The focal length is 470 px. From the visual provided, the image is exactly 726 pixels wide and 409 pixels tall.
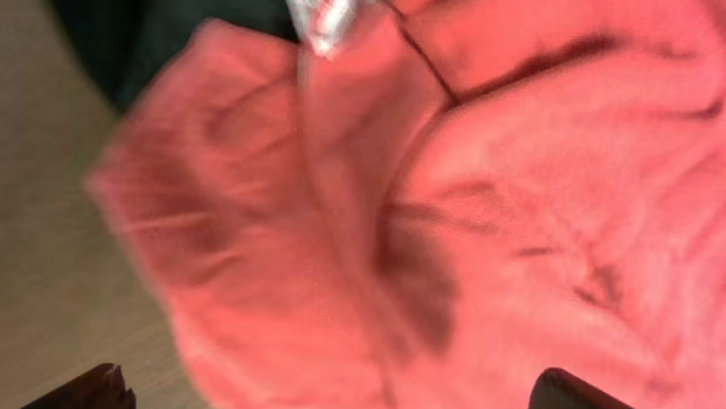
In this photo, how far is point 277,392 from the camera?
17.8 cm

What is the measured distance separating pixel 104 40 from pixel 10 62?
0.184 feet

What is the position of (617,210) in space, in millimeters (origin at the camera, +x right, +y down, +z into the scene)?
(87, 2, 166)

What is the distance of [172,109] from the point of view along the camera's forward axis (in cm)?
16.9

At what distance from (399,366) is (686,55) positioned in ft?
0.46

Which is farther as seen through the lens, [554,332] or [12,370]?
[12,370]

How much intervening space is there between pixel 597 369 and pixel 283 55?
0.521 ft

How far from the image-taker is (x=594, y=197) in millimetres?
164

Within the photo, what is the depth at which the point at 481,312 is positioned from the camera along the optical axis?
16.5cm

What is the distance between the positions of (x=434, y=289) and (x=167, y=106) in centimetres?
11.8

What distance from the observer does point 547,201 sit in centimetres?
16.1

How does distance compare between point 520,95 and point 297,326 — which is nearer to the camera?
point 520,95

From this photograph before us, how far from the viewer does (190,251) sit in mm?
168

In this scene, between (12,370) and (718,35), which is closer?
(718,35)

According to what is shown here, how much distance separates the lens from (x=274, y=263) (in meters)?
0.17

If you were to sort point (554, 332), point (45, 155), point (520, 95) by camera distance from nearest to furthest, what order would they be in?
point (520, 95) → point (554, 332) → point (45, 155)

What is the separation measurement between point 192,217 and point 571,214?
0.13m

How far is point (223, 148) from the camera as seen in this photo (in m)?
0.17

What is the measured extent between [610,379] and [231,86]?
17.3 cm

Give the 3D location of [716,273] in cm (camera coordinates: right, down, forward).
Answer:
(12.5, 2.5, 17.3)

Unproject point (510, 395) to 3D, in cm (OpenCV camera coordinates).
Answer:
(5.3, 7.0, 17.1)

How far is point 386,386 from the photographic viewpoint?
0.589 ft

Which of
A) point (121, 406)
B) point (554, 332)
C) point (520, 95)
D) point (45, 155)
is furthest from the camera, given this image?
point (45, 155)
